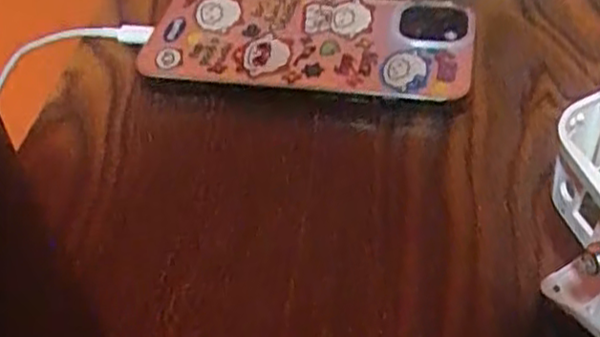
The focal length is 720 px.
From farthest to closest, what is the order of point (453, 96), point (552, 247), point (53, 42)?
point (53, 42), point (453, 96), point (552, 247)

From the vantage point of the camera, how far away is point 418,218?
256 millimetres

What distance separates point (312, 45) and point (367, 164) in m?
0.061

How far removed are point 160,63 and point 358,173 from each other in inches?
3.72

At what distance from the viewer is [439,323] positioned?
229 millimetres

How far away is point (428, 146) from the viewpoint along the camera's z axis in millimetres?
280

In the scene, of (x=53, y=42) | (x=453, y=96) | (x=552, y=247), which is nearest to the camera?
(x=552, y=247)

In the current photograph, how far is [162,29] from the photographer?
0.990 feet

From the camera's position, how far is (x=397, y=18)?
12.37 inches

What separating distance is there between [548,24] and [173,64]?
170 mm

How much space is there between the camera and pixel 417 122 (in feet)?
0.940

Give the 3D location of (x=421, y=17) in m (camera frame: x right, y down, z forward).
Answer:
(0.052, -0.065, 0.309)

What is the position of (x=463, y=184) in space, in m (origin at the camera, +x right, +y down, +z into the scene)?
(0.061, 0.006, 0.269)

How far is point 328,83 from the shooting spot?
29.2 cm

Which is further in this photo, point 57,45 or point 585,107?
point 57,45

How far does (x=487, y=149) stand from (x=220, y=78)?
0.109m

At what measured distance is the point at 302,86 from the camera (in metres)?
0.289

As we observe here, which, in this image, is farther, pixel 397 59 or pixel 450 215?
pixel 397 59

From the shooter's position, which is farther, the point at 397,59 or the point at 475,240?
the point at 397,59

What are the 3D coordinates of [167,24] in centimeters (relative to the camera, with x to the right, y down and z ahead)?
(-5.6, -6.1, 30.5)

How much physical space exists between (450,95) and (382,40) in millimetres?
39

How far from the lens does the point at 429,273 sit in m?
0.242
